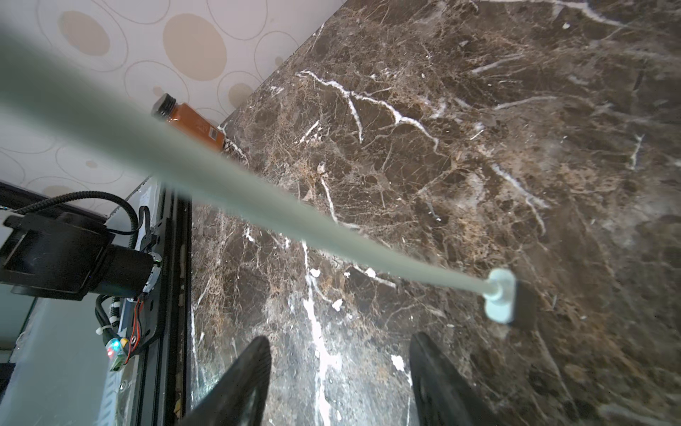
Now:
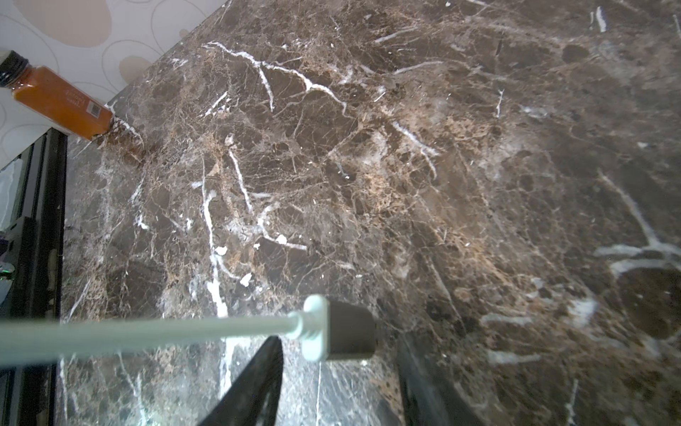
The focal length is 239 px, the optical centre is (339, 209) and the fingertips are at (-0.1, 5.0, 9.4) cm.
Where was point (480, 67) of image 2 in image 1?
[609, 106]
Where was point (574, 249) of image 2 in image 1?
out of view
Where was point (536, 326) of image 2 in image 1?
out of view
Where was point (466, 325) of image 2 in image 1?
[579, 409]
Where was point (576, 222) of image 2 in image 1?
out of view
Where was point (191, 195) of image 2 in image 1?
[289, 217]
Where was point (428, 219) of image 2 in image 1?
[534, 280]
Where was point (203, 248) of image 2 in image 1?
[300, 268]
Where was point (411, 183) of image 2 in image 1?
[513, 235]
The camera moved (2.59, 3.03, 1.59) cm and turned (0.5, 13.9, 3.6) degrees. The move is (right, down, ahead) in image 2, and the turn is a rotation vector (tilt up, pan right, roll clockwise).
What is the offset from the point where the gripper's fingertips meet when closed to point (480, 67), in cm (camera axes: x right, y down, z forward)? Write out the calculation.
Match in image 1: (609, 106)
Lens distortion: small, but non-square pixels can throw off triangulation
Depth ≈ 19.4 cm
Right of the camera ≈ 11.4 cm
Down from the camera ≈ -10.8 cm
Offset = (right, down, depth) - fingertips = (11.4, -10.8, 19.4) - (-0.1, 5.0, 9.4) = (11.5, -15.8, 10.0) cm
If I closed now, would that point be between the fingertips? no
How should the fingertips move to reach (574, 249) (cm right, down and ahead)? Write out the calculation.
Match in image 1: out of view, so can't triangulate
Depth ≈ 12.9 cm
Right of the camera ≈ 12.7 cm
Down from the camera ≈ 2.0 cm
Offset = (right, down, depth) - fingertips = (12.7, 2.0, 12.9) - (-0.1, 5.0, 9.4) = (12.8, -3.0, 3.5) cm
If I closed now, would that point be between the fingertips? no
